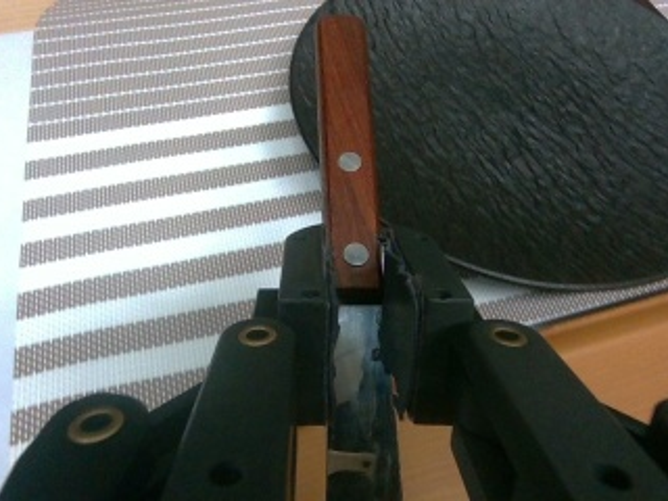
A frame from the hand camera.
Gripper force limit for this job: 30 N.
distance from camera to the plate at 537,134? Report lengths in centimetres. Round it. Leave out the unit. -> 22
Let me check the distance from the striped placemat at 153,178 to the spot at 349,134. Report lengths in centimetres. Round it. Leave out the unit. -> 13
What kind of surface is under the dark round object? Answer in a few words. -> A striped placemat
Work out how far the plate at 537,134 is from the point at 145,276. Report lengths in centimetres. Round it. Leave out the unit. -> 19
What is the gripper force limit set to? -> 30 N
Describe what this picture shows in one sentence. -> A black gripper holds a utensil with a riveted wooden handle over a gray and white striped mat, next to a dark, textured round plate.
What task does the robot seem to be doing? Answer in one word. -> Grasping
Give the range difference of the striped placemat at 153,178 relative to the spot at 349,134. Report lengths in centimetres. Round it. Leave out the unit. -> 10
